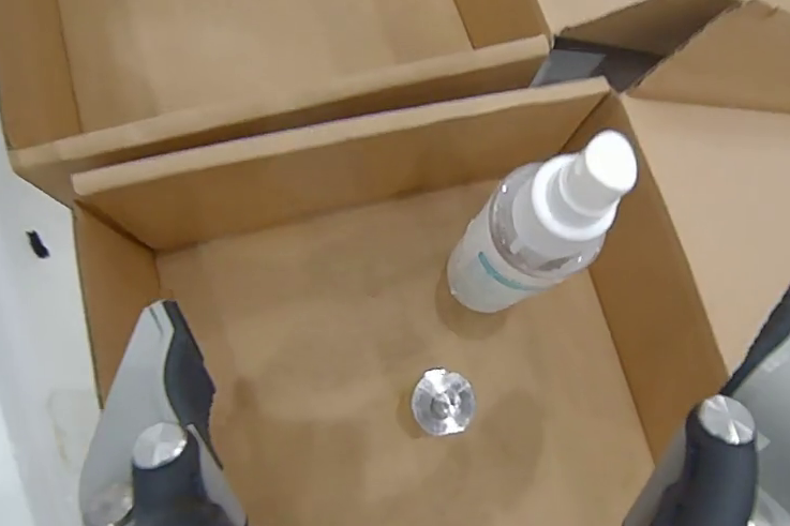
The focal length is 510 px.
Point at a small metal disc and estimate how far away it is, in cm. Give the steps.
Position in the image: (443, 396)
Endpoints: (428, 433), (457, 374)
Span in pixels = √((457 - 428)² + (433 - 374)²) = 66 px
True span ≈ 3.0 cm
Depth = focal length × true span / span in pixels = 510 × 3.0 / 66 = 23.2 cm
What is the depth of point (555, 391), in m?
0.255
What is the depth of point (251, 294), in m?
0.238
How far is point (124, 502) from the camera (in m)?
0.083
